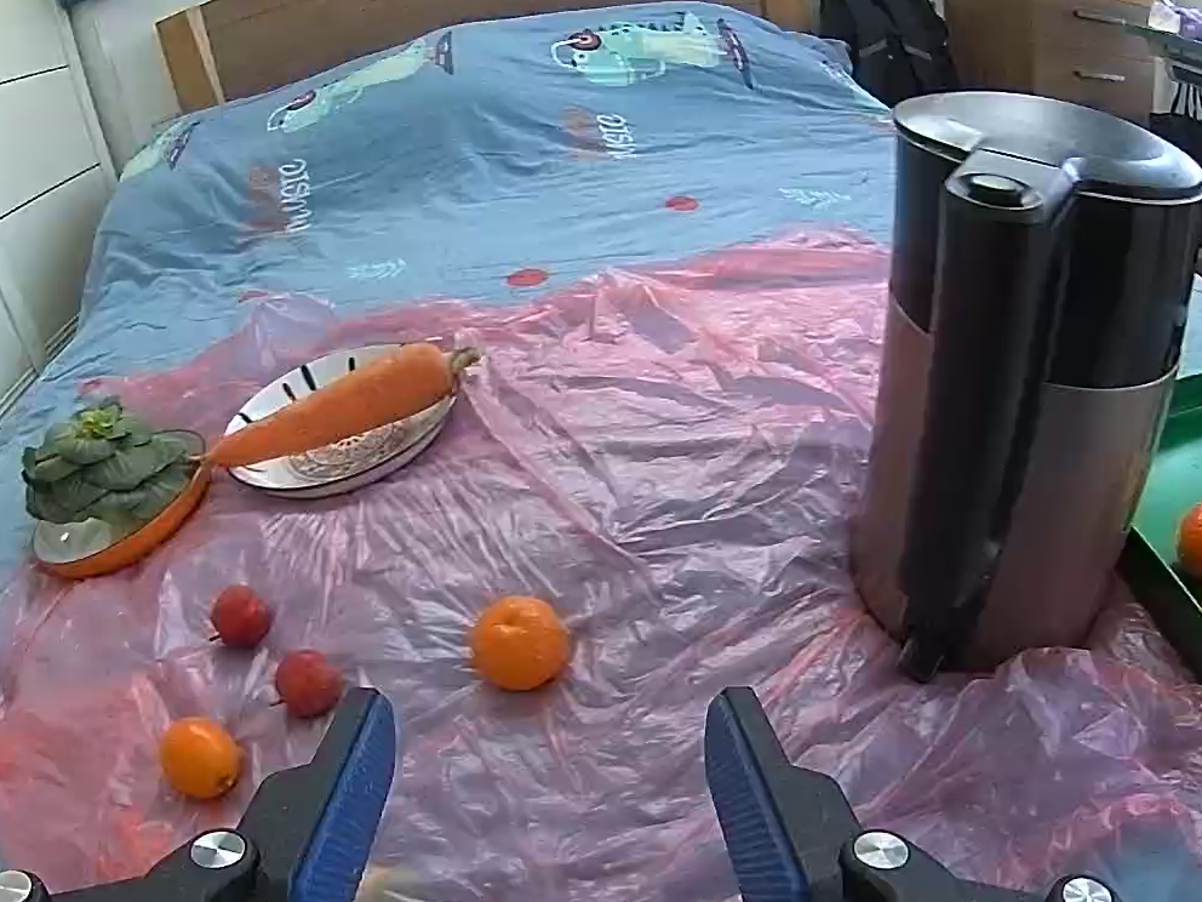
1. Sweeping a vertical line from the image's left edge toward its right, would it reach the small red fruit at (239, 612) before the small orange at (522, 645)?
yes
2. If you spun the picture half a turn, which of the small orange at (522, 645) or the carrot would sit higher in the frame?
the small orange
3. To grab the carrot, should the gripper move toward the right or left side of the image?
left
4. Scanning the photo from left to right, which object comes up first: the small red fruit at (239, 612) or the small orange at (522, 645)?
the small red fruit
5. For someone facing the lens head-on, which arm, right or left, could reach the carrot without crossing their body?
right
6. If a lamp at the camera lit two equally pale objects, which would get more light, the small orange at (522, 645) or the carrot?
the small orange
